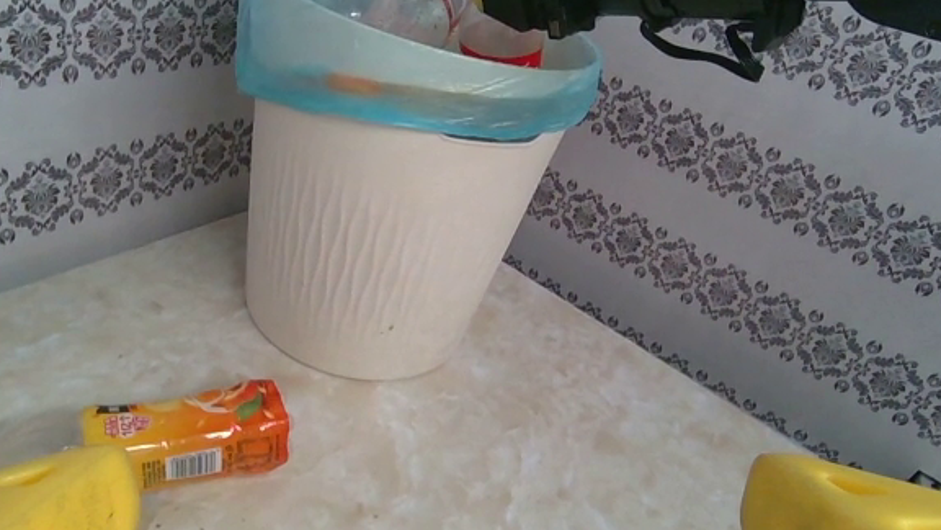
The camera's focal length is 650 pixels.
Relative to my gripper, is the round cream-white bin at column 373, row 242 on the left or the right?
Left.

what sideways move puts the gripper in line with the blue-green bag at column 291, row 30 in inches?
Left by 3.7 inches.

Please report the left/right offset of the orange-labelled bottle at column 193, row 434 from the gripper. (in inches)
Left by 6.1 inches.

How far is the blue-green bag at column 291, row 30 displaced vertically from the end effector's aim, in the end effector frame in inches?
Up by 0.7 inches.

Forward gap along the approach axis between gripper tips and the round cream-white bin at column 373, row 242 in inches?
14.0 inches.

